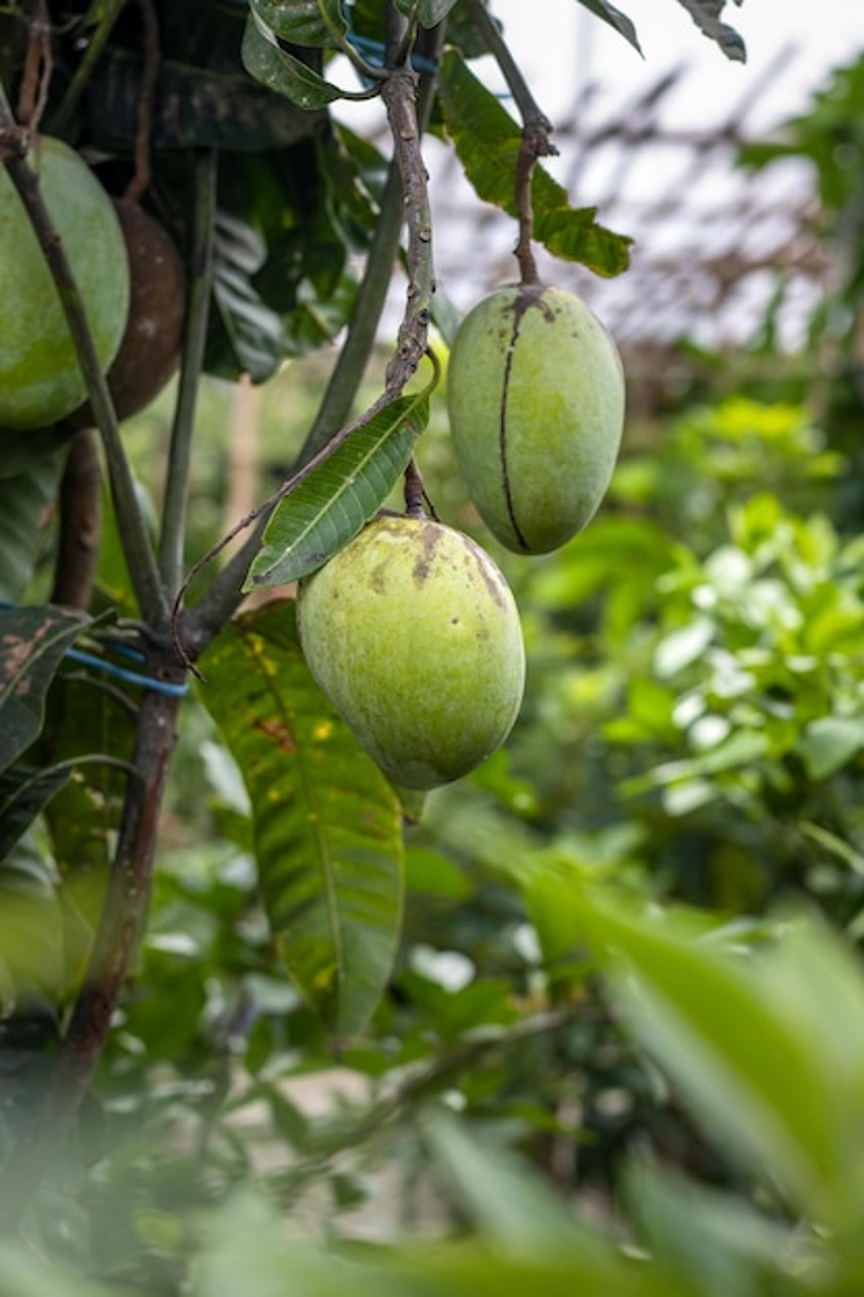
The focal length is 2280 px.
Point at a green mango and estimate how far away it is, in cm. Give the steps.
Position in the image: (415, 647)
Edge pixels: (373, 521), (458, 777)
Size in pixels = sqrt((458 - 373)**2 + (777 - 521)**2) = 270 px
Physical size ~ 10.1 cm
Depth = focal length * physical size / size in pixels = 2280 * 10.1 / 270 = 85.3 cm
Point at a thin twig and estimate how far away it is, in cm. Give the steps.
Position in the image: (189, 373)
Edge pixels: (168, 589), (210, 150)
Size in pixels = sqrt((210 - 168)**2 + (589 - 150)**2) = 441 px
Physical size ~ 20.4 cm
Depth = focal length * physical size / size in pixels = 2280 * 20.4 / 441 = 105.5 cm
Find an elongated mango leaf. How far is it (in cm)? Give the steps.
Position in the image: (309, 817)
Edge pixels: (251, 614), (363, 1024)
Size in pixels = sqrt((363 - 251)**2 + (1024 - 614)**2) = 425 px
Physical size ~ 21.0 cm
Depth = focal length * physical size / size in pixels = 2280 * 21.0 / 425 = 112.7 cm
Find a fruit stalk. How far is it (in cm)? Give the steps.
Position in the image: (415, 220)
Edge pixels: (398, 394), (407, 67)
Size in pixels = sqrt((407 - 398)**2 + (394 - 67)**2) = 327 px
Physical size ~ 12.2 cm
Depth = focal length * physical size / size in pixels = 2280 * 12.2 / 327 = 85.1 cm
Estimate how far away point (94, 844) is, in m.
1.156
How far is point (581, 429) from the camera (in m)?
0.948
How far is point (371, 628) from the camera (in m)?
0.839
